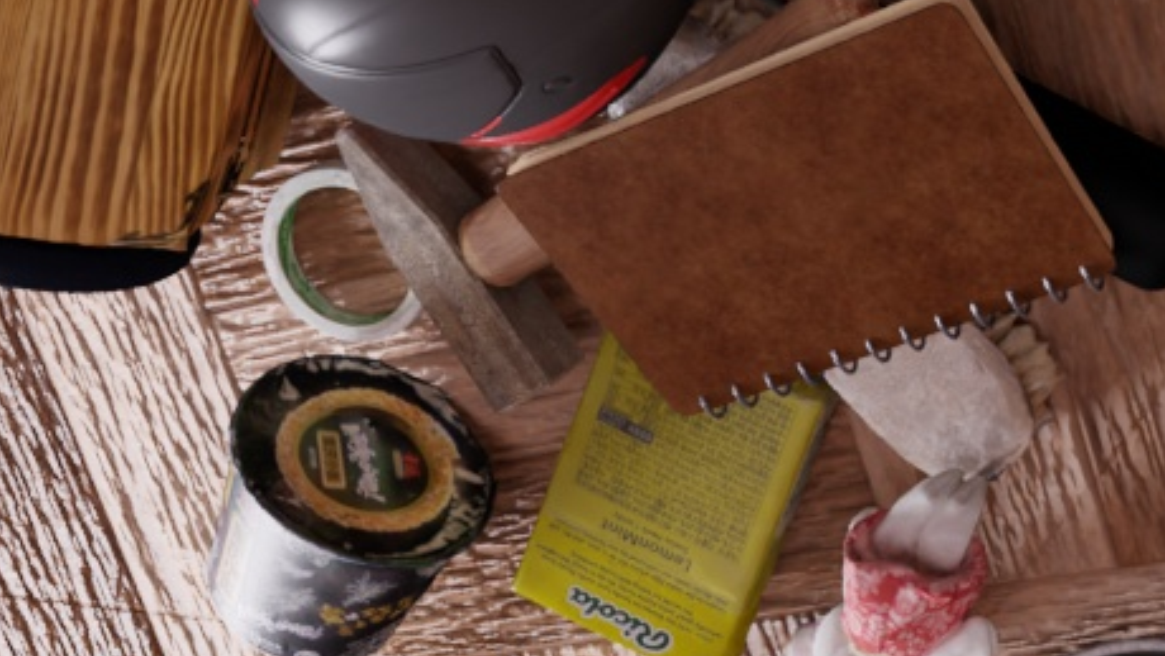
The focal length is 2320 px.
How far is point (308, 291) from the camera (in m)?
1.177
